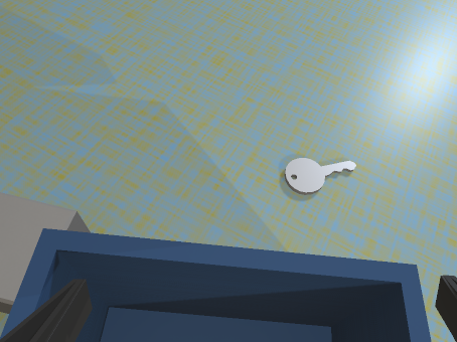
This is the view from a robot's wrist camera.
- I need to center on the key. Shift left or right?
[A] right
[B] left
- A
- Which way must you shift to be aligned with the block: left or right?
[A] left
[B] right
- A
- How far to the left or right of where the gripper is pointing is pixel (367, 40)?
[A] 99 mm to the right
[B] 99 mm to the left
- A
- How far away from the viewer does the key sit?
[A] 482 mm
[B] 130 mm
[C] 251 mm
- C
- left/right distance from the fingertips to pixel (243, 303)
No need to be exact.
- 7 mm to the left
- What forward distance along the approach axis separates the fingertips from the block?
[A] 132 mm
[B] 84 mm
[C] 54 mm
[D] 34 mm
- C
